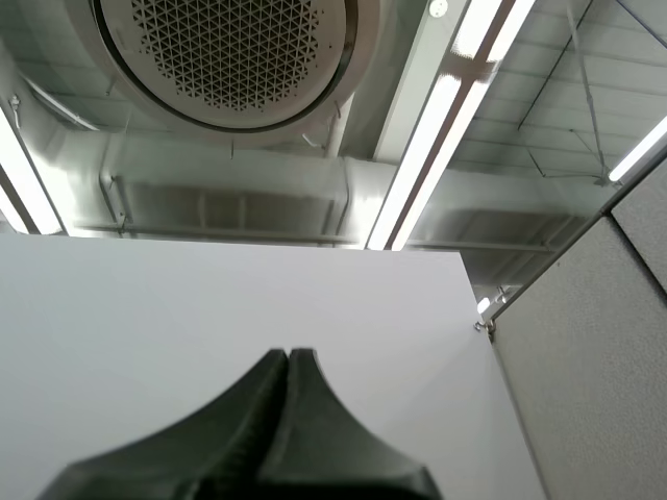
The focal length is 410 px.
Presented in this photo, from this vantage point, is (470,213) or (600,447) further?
(470,213)

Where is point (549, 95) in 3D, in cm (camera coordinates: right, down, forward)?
(117.2, -87.3, 219.5)

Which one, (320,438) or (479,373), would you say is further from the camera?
(479,373)

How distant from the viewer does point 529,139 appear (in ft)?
7.897

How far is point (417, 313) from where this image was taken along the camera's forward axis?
68.2cm

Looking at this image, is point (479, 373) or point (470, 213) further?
point (470, 213)

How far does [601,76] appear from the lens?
2110 mm

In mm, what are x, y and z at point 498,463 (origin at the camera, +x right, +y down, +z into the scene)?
(225, 290, 555)

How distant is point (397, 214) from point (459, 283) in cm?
132.4

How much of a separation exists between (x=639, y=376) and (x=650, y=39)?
229.1 centimetres

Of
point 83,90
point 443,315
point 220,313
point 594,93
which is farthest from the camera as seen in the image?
point 594,93

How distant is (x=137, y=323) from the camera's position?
0.572 metres

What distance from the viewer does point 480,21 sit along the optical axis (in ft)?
4.464

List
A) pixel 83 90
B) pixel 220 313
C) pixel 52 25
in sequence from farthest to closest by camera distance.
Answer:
pixel 83 90 → pixel 52 25 → pixel 220 313

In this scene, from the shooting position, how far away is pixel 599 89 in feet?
7.081

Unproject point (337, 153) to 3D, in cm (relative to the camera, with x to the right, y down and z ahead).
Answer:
(0.6, -56.6, 227.5)

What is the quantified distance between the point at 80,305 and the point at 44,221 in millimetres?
2153

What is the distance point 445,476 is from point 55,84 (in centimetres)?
241.4

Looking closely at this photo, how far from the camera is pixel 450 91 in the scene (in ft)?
5.066

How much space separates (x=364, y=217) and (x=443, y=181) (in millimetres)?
471

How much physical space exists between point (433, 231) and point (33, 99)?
2.135m

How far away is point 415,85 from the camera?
1.904 m

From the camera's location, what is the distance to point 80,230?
2332mm
